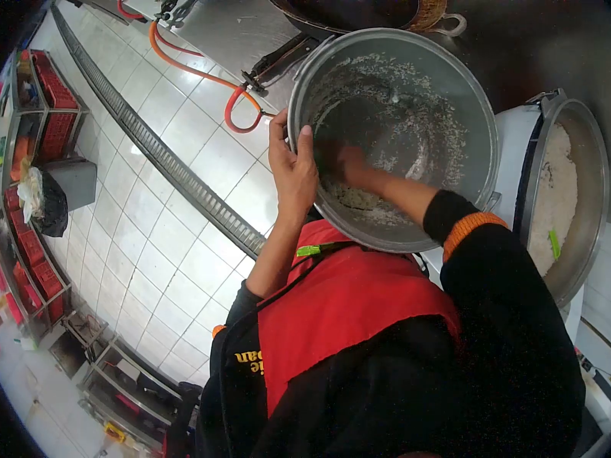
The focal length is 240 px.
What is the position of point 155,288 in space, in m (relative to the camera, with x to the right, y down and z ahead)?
(-1.129, 0.433, 1.447)

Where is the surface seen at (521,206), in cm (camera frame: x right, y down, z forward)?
(32.0, -3.5, 23.7)

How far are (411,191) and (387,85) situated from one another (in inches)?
12.77

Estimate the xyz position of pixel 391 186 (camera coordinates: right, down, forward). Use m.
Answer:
(0.130, -0.066, 0.336)

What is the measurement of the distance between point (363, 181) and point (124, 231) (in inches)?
68.11

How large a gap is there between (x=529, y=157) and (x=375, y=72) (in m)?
0.34

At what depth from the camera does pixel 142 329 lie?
157.6 cm

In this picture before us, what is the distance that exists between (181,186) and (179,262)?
0.50 metres

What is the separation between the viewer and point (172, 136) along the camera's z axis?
3.810 feet

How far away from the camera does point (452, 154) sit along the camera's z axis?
40.8 centimetres

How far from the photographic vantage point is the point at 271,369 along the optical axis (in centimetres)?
18.2

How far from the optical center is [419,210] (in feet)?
0.94

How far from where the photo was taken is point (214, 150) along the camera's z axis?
118.1cm

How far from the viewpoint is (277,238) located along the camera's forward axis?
0.988 ft

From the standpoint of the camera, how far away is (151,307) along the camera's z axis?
1.51 metres

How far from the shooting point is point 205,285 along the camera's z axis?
4.603 ft
